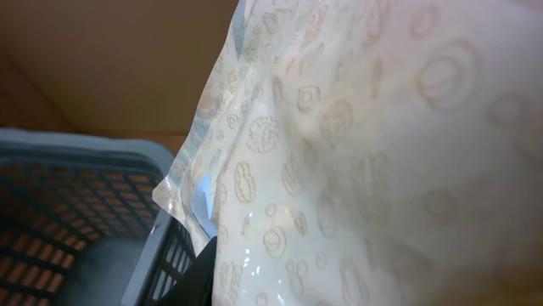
Which of these is closer to the viewer: point (27, 143) or point (182, 77)?
Point (27, 143).

Camera-wise, point (126, 67) or point (155, 170), which is closer?
Point (155, 170).

Check whether the distance from the camera to point (109, 42) exceeds 30in. Answer yes or no.
No.

